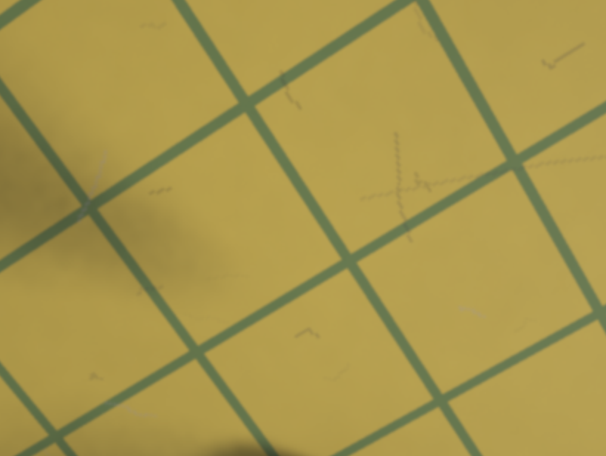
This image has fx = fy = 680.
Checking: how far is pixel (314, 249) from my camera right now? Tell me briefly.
Pixel (314, 249) lies at roughly 167 millimetres from the camera.
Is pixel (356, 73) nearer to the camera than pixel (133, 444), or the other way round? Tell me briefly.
Of pixel (133, 444) and pixel (356, 73), nearest the camera position is pixel (356, 73).
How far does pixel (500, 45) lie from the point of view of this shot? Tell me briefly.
From the viewpoint of this photo, pixel (500, 45) is 154 millimetres away.
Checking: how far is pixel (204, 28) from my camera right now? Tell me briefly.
From the viewpoint of this photo, pixel (204, 28) is 151 millimetres away.
